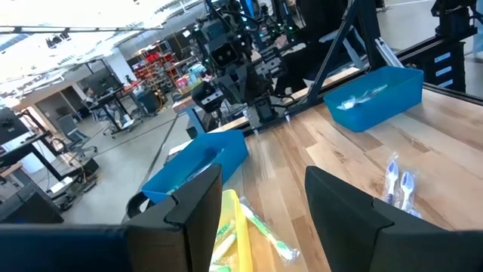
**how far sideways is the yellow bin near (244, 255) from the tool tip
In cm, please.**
0.9 cm left

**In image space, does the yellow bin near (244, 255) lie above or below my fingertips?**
below

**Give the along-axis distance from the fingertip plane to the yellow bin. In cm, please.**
about 17.0 cm

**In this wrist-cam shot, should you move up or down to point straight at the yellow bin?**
down

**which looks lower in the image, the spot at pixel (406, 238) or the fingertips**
the spot at pixel (406, 238)

